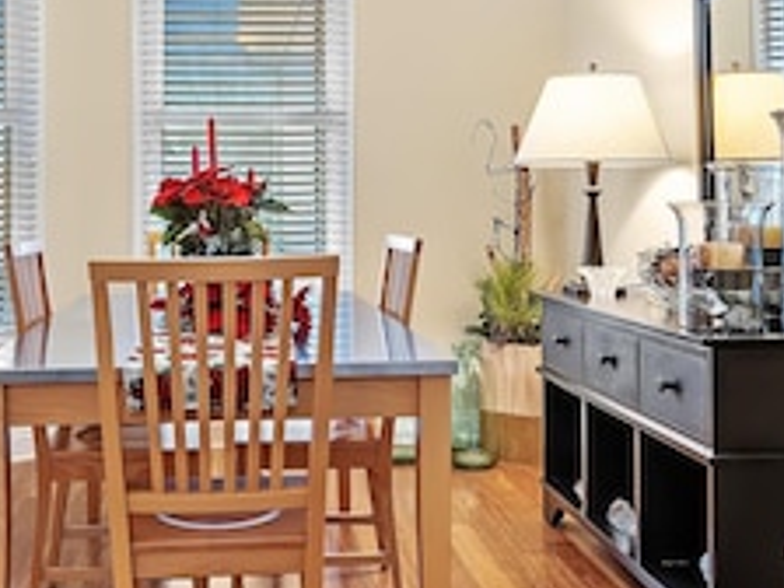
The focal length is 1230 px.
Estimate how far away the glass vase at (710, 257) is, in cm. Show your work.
Opposite edges: (715, 203), (715, 331)
True span ≈ 29.3 cm
Span in pixels = 331 − 203 = 128 px
Depth = focal length × true span / span in pixels = 1230 × 29.3 / 128 = 281.6 cm
